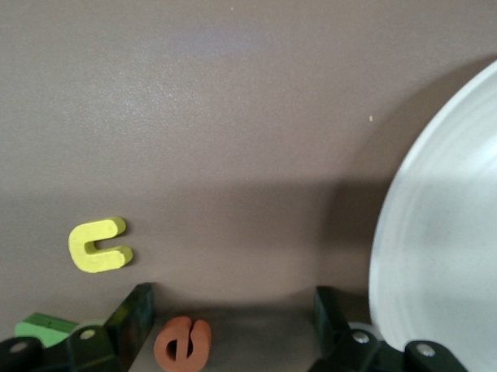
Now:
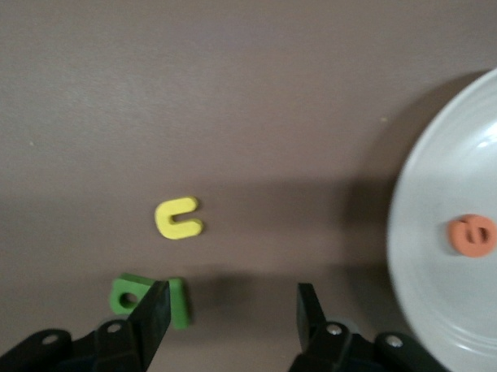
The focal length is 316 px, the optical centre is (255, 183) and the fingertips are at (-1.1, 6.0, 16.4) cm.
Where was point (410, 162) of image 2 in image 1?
[407, 162]
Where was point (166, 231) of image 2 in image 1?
[83, 262]
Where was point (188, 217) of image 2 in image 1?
[112, 243]
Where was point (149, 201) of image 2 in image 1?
[65, 224]
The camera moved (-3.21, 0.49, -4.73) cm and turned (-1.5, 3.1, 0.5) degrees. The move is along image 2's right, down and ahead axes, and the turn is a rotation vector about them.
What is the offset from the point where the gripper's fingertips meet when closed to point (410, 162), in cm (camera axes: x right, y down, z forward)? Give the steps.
In image 1: (407, 162)
Lens distortion: small
Without the rotation = (407, 162) rotated by (1.5, -3.1, -0.5) degrees = (387, 153)
Disparity in x = 387 - 410 = -23 px
Pixels from centre = 387 - 255 = 132 px
Depth = (focal length × move right - pixels from centre × move ahead) / disparity = (316 × (-3.21) - 132 × (-4.73)) / (-23) = (-1014.36 - (-624.36)) / (-23) = -390 / (-23) = 17.0 cm
Right of the camera = (x - centre x) × depth / focal length = (410 - 255) × 17.0 / 316 = 8.3 cm
Down from the camera = (y - centre y) × depth / focal length = (162 - 183) × 17.0 / 316 = -1.1 cm
Offset = (right, down, depth) - fingertips = (8.3, -1.1, 17.0) - (-1.1, 6.0, 16.4) = (9.4, -7.1, 0.6) cm
Between the fingers? no
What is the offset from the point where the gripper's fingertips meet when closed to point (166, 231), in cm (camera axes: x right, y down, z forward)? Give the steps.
In image 1: (83, 262)
Lens distortion: small
Without the rotation = (83, 262) rotated by (1.5, -3.1, -0.5) degrees = (62, 257)
Disparity in x = 62 - 166 = -104 px
Pixels from centre = 62 - 255 = -193 px
Depth = (focal length × move right - pixels from centre × move ahead) / disparity = (316 × (-3.21) - (-193) × (-4.73)) / (-104) = (-1014.36 - 912.89) / (-104) = -1927.25 / (-104) = 18.5 cm
Right of the camera = (x - centre x) × depth / focal length = (166 - 255) × 18.5 / 316 = -5.2 cm
Down from the camera = (y - centre y) × depth / focal length = (231 - 183) × 18.5 / 316 = 2.8 cm
Offset = (right, down, depth) - fingertips = (-5.2, 2.8, 18.5) - (-1.1, 6.0, 16.4) = (-4.1, -3.2, 2.1) cm
Between the fingers? no
